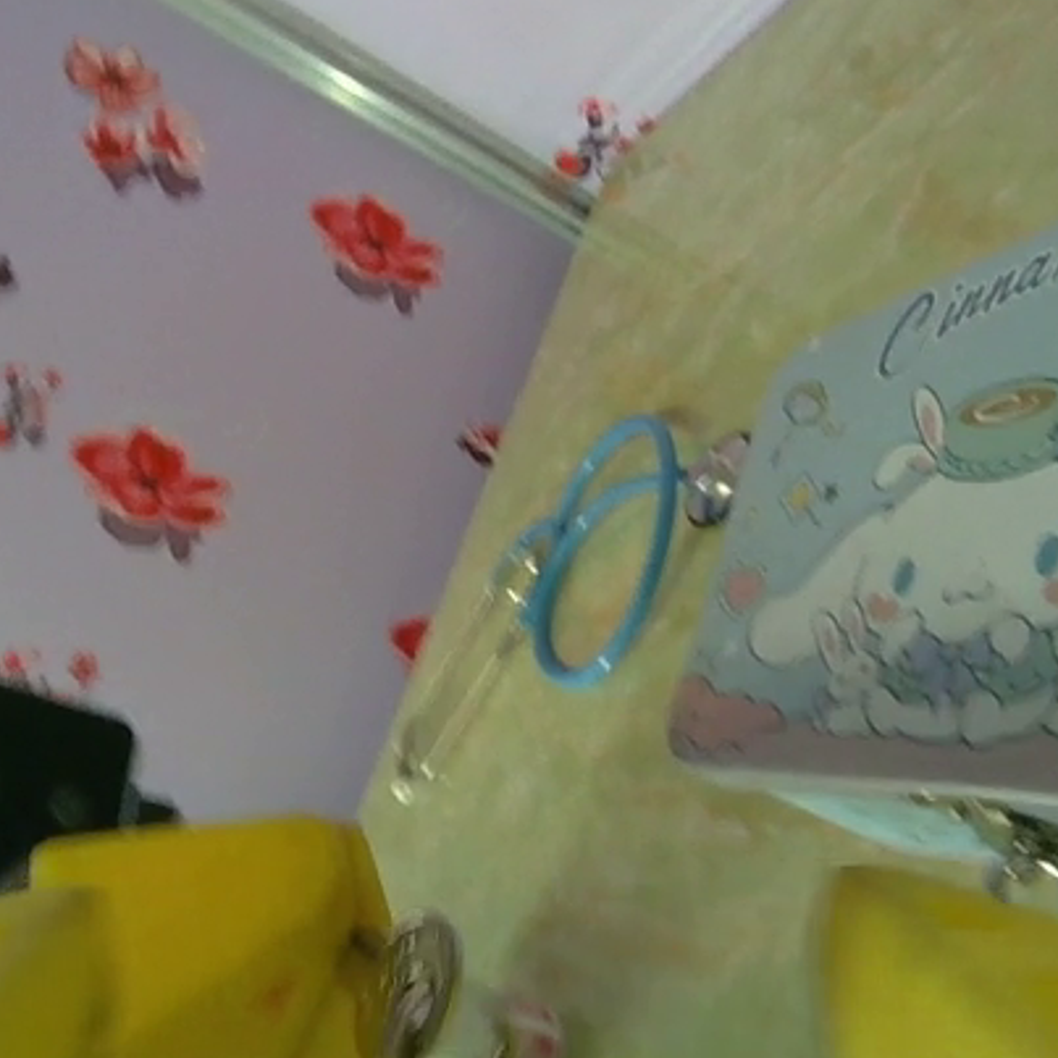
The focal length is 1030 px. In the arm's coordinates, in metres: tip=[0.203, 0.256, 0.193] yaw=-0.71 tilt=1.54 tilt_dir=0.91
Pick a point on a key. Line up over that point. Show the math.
Key: pixel (416, 993)
Where the gripper would land: right of the picture
Offset right in the picture ≈ -0.018 m
Offset up in the picture ≈ 0.007 m
Picture right, in the arm's axes = (cos(yaw), sin(yaw)) = (cos(-0.71), sin(-0.71)) = (0.758, -0.652)
Picture up, in the arm's axes = (-sin(yaw), cos(yaw)) = (0.652, 0.758)
Move = offset right * picture right + offset up * picture up = -0.018 * (0.758, -0.652) + 0.007 * (0.652, 0.758) = (-0.009, 0.017) m
Target = tip + move = (0.203, 0.256) + (-0.009, 0.017) = (0.194, 0.273) m
Length of the move = sqrt((-0.009)^2 + 0.017^2) = 0.019 m
Lined up before the move (within 0.02 m)? 0.019 < 0.02, so yes
